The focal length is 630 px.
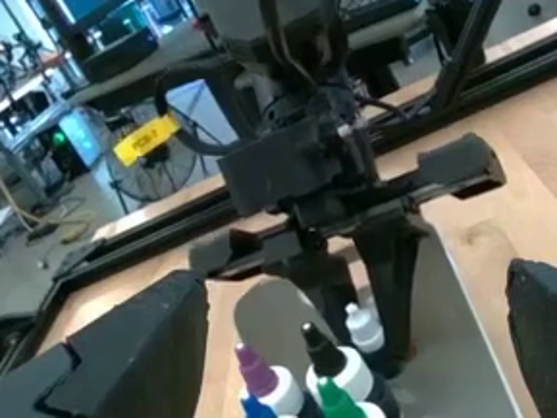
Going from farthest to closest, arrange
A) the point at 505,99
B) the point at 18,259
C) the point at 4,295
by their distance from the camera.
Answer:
the point at 18,259
the point at 4,295
the point at 505,99

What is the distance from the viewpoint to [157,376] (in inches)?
3.16

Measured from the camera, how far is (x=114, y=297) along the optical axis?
702 millimetres

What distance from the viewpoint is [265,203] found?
29.7cm

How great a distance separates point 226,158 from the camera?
0.976 ft

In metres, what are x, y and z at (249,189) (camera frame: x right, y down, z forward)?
(-0.013, -0.010, 0.298)

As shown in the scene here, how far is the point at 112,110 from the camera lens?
4.127 feet

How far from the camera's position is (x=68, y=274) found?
78.1 centimetres

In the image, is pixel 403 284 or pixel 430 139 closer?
pixel 403 284

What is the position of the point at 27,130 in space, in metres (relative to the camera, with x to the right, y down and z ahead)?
(-1.810, -0.577, 4.533)

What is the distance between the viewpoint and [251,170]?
29.6 cm

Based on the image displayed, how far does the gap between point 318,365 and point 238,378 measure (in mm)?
217

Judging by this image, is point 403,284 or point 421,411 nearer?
point 403,284

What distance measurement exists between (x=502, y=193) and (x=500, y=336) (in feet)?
0.532

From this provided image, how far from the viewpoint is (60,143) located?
15.350 feet

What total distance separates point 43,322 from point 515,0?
319.0 centimetres

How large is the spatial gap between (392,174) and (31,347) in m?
0.424

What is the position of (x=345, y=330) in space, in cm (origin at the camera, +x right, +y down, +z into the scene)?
(3.6, 6.5, 33.9)

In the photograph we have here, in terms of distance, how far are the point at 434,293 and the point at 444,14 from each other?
471 mm

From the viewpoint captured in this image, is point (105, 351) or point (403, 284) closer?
point (105, 351)

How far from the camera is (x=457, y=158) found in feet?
0.980

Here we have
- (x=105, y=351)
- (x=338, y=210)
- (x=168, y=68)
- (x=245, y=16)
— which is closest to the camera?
(x=105, y=351)

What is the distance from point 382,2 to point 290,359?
25.39 inches
